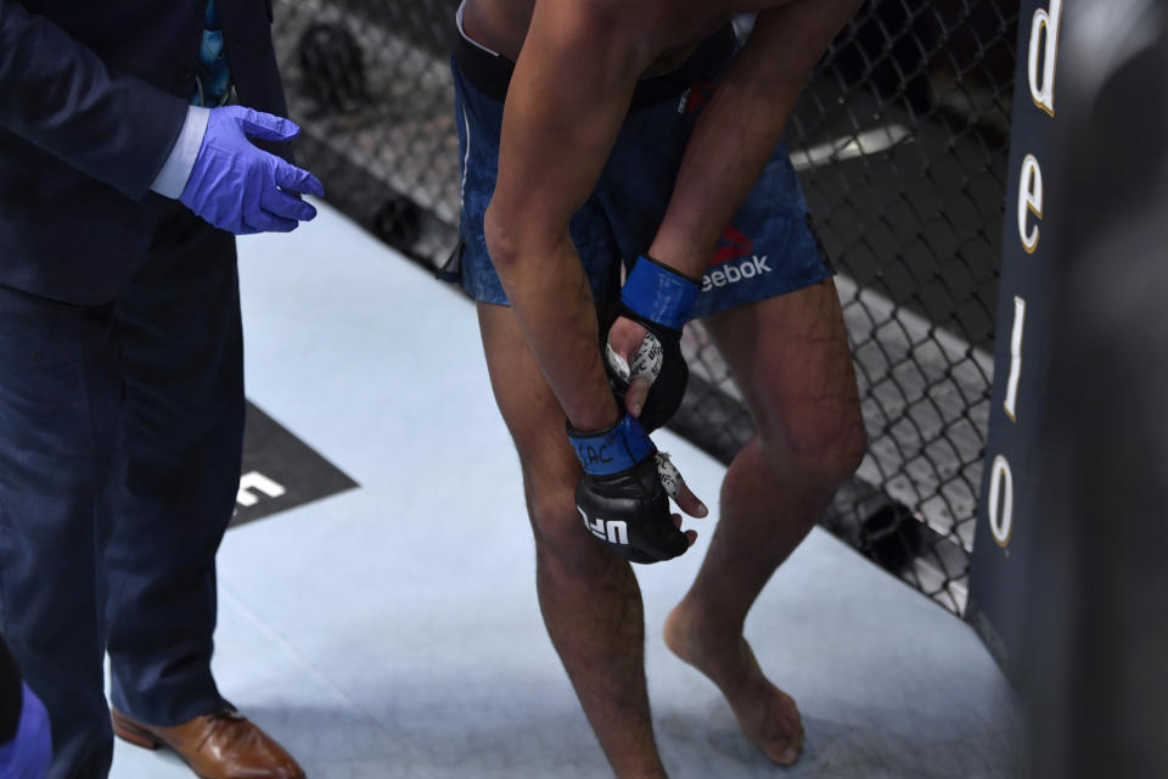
The photo places the black mma glove near x=661, y=342 at a depth of 2.6 metres.
The direct distance between the spot at pixel x=320, y=499 and the black mma glove near x=661, y=342 works out to 1.2 metres.
The estimated depth of the blue camo fight shorts near x=636, y=189 from the camera is 2.7 metres.
The purple latex glove near x=247, y=175 sits 2.5 metres from the camera.
From where the picture was taken, the white shirt cuff near x=183, y=153 is about 2.5 metres away.
Out of the spot at pixel x=1110, y=181 and the spot at pixel x=320, y=499, the one further from the camera is the spot at pixel x=320, y=499.
Between the white shirt cuff near x=183, y=153 and the blue camo fight shorts near x=636, y=189, the distance is 0.5 metres.
The estimated depth of the spot at pixel x=599, y=499 from the camera is 2.6 metres.
